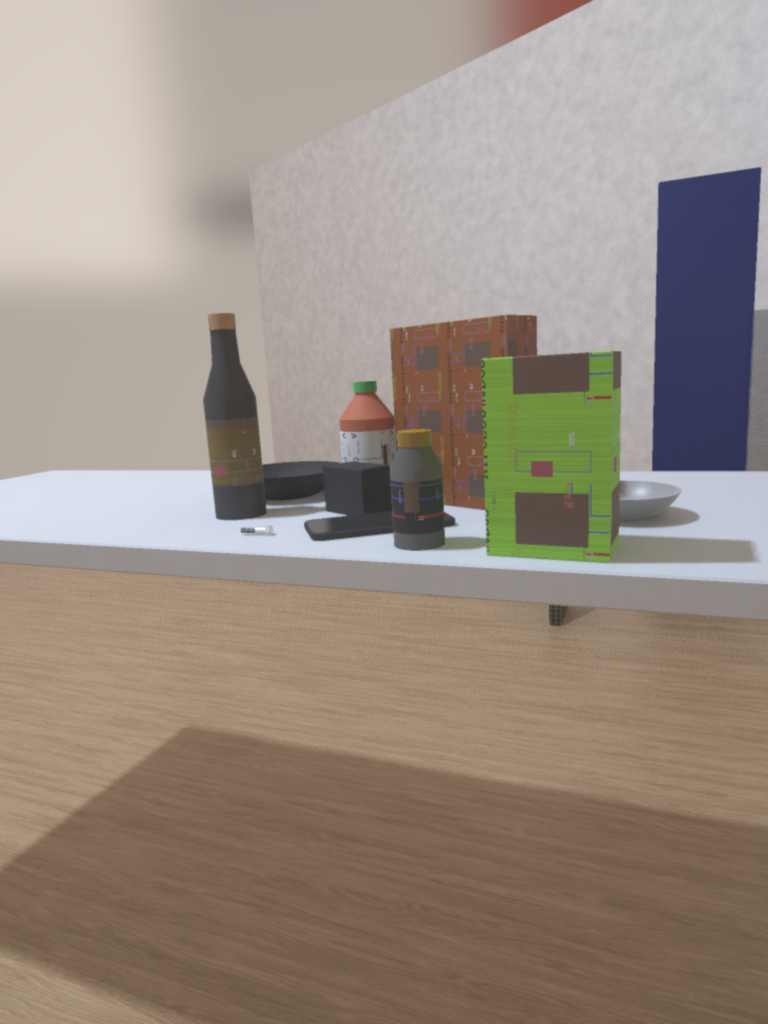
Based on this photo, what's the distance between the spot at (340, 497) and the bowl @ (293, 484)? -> ~10.3 centimetres.
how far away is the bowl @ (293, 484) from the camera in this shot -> ~85.4 centimetres.
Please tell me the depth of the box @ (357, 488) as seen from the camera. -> ~74.9 centimetres.
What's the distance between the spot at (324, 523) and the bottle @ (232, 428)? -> ~16.4 centimetres.
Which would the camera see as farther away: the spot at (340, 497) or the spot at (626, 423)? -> The spot at (626, 423).
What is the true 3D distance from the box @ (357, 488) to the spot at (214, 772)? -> ~105.5 centimetres.
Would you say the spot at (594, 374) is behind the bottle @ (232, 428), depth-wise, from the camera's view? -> No.
